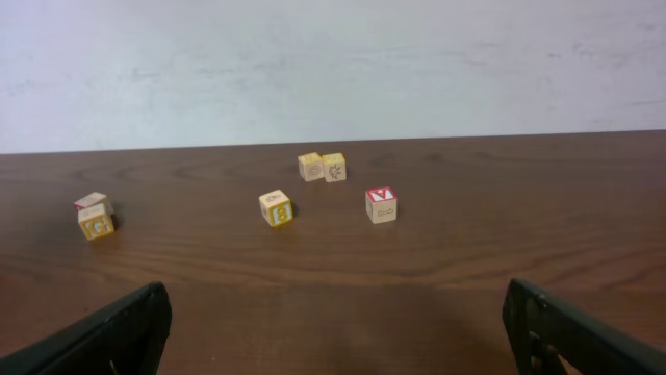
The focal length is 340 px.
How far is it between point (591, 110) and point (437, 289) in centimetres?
43.8

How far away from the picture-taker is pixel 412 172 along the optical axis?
1.619 feet

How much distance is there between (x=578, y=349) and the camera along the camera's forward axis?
0.213 ft

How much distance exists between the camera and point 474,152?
529mm

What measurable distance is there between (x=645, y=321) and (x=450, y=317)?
0.148 meters

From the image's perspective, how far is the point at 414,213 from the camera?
408 millimetres

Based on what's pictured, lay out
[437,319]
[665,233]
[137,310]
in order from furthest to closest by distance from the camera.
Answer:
[665,233] → [437,319] → [137,310]

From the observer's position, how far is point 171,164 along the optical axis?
0.589 meters

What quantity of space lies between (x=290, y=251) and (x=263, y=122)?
1.001 feet

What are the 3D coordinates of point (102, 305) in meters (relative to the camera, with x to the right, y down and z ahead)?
(-0.220, 0.116, 0.324)

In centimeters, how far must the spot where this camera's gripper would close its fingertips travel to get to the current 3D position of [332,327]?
20.6

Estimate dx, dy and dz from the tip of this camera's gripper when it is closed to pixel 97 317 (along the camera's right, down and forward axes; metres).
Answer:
(-0.051, -0.006, -0.022)

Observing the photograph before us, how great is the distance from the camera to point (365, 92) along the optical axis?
1.807 feet

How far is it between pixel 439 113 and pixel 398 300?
0.357m

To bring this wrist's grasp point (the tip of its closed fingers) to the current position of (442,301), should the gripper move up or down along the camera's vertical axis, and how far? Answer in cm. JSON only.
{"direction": "down", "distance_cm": 6.7}

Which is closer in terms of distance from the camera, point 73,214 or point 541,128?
point 73,214

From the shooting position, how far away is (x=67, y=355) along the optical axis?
0.063 metres

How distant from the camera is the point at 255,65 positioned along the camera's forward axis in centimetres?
54.9

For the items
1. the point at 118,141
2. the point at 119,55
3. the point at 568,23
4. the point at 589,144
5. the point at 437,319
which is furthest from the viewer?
the point at 118,141

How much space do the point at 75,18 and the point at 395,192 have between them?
58.5cm

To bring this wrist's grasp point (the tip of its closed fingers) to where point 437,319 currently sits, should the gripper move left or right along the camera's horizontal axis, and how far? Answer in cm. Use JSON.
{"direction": "right", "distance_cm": 9.0}

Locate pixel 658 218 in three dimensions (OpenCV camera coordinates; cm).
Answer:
(35.7, 3.5, 36.4)

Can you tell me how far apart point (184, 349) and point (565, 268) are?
349mm

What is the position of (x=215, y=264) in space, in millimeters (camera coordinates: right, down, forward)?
(-122, 84, 362)

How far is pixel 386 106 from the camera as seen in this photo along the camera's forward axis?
559 millimetres

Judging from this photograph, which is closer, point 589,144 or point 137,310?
point 137,310
